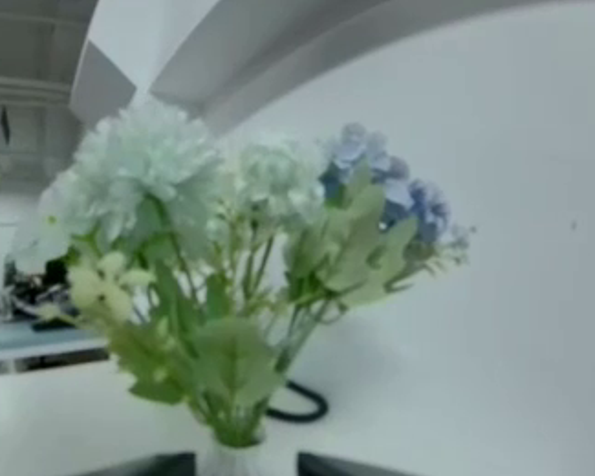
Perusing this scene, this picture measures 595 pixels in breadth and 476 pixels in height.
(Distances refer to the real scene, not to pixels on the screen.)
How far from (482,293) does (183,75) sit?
77.4 cm

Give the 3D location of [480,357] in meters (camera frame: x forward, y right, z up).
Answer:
(0.282, 0.221, -0.124)

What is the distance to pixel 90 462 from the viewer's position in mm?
184

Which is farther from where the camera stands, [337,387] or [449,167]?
[337,387]

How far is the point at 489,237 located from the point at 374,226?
22.0 centimetres

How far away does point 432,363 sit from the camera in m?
0.316

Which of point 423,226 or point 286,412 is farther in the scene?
point 286,412

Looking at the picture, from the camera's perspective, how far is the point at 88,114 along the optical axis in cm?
83.6

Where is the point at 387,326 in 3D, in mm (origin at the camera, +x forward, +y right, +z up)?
(366, 127, -116)

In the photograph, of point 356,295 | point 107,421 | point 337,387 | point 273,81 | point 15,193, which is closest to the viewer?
point 356,295

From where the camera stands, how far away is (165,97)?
734 mm

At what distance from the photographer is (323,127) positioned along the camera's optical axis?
1.600ft

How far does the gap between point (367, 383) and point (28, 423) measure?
0.520 meters

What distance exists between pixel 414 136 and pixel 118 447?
22.04 inches

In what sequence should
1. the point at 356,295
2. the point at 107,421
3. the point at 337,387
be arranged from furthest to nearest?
the point at 337,387, the point at 107,421, the point at 356,295

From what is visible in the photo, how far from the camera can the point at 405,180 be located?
0.607 ft

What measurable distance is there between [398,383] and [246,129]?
589 mm

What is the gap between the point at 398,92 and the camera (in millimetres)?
402

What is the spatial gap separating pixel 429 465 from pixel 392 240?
0.327 meters

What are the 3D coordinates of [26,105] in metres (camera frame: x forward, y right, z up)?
(2.196, -2.803, 1.743)

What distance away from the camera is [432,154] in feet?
1.187

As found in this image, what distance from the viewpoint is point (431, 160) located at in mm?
363

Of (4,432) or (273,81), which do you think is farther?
(273,81)
